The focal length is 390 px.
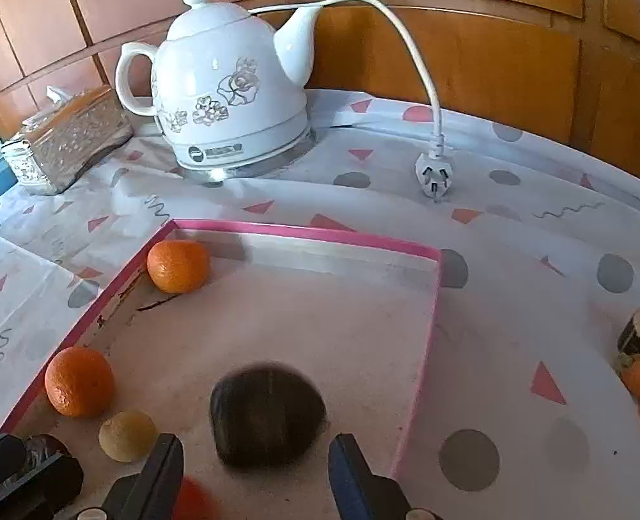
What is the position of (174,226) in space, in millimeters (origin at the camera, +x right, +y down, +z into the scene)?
(-104, -27, 271)

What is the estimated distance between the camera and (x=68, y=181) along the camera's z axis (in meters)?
0.461

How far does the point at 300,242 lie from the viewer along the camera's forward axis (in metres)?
0.246

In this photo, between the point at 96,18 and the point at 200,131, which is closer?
the point at 200,131

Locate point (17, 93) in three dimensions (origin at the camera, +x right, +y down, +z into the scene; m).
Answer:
(-0.811, -0.537, 0.809)

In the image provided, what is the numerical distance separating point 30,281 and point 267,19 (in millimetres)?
401

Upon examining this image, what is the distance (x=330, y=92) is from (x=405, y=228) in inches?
9.93

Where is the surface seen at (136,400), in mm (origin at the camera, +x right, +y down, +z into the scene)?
(-99, 74, 187)

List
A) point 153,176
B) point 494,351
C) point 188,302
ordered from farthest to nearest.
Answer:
point 153,176 > point 188,302 > point 494,351

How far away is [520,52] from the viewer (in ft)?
1.042

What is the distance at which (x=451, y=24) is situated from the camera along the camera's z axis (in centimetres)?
33.7

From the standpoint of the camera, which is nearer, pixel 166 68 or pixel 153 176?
pixel 166 68

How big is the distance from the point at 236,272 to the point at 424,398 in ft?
0.479

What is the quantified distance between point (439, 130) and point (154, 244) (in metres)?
0.233

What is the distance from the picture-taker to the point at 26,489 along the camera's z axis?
86 millimetres

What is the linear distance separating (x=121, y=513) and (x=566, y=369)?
0.220m

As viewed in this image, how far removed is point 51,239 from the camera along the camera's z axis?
355 mm

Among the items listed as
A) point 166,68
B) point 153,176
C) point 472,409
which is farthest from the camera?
point 153,176

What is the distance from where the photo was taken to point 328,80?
450mm

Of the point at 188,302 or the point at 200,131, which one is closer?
the point at 188,302

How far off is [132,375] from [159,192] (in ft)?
0.716

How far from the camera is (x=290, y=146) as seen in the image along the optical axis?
38.3 centimetres

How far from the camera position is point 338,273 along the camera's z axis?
0.246m
